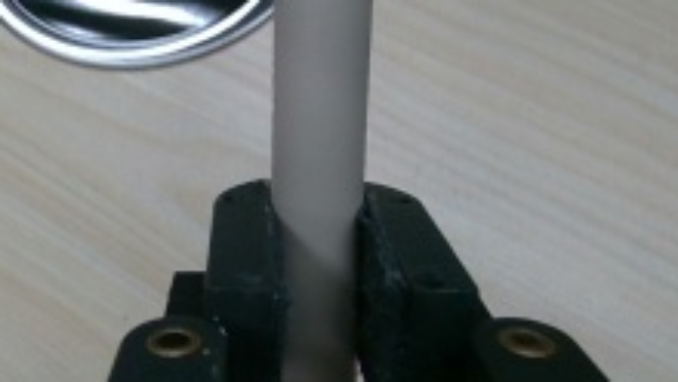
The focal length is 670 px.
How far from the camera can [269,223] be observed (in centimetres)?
8.9

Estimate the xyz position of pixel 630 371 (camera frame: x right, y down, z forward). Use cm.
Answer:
(8.9, 5.6, 21.9)

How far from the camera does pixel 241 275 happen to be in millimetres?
76

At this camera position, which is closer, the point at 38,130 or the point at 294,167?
the point at 294,167

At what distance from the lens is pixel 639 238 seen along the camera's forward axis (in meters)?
0.24

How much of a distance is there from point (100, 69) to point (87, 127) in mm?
25

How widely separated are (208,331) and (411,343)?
2.3 centimetres

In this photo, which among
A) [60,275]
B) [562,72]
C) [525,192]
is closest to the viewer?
[60,275]

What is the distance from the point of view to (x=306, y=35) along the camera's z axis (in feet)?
0.28

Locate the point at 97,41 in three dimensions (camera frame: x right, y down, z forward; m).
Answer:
(-0.092, -0.057, 0.245)

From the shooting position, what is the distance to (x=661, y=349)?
0.22 meters

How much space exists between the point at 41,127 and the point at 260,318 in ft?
0.63

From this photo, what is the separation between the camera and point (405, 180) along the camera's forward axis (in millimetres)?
236

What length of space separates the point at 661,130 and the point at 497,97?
5.8 centimetres

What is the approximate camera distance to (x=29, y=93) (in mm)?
238

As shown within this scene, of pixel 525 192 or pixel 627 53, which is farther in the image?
pixel 627 53

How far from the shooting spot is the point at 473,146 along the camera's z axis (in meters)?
0.24

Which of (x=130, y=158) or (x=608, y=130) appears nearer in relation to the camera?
(x=130, y=158)

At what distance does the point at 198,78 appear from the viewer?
0.25 m

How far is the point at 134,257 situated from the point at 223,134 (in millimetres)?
54

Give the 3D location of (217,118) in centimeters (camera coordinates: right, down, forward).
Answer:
(-4.5, -2.6, 24.0)

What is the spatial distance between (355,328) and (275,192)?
2.2 centimetres

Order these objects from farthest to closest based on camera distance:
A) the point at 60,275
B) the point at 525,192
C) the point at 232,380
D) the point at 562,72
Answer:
the point at 562,72 → the point at 525,192 → the point at 60,275 → the point at 232,380
